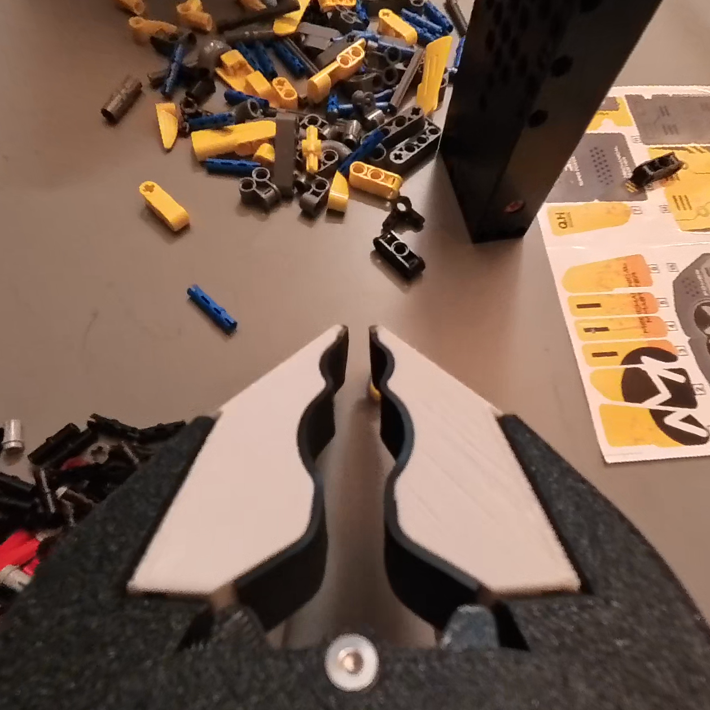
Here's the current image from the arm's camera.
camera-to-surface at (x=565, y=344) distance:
17.9 cm
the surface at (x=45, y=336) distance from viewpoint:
17.0 cm
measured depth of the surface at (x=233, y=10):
25.1 cm
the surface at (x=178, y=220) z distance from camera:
18.8 cm
